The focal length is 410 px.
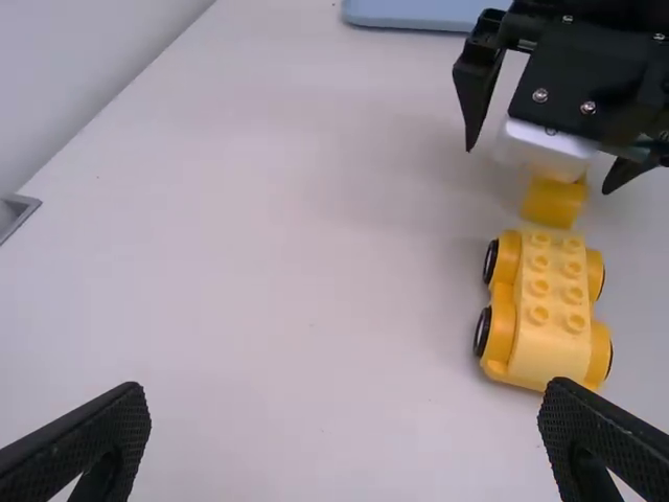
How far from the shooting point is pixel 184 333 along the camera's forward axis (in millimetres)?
243

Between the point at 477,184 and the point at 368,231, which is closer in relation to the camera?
the point at 368,231

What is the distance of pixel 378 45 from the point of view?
440 mm

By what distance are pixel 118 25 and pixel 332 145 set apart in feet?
0.906

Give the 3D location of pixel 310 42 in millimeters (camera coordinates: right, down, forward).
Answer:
(-36, -237, 451)

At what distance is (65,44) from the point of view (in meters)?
0.366

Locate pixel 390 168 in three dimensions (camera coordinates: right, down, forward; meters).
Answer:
(0.037, -0.068, 0.320)

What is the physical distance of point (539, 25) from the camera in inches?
8.22

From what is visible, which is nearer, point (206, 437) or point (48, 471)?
point (48, 471)

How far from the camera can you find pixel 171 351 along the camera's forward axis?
237mm

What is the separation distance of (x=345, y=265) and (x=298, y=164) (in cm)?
10.7

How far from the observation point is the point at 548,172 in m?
0.197

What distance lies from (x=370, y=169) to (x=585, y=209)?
15.7 centimetres

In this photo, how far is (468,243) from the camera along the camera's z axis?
0.273 metres

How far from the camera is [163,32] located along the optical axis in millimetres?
477

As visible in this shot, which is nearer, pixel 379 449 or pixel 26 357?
pixel 379 449

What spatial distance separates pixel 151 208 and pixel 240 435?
0.188 meters
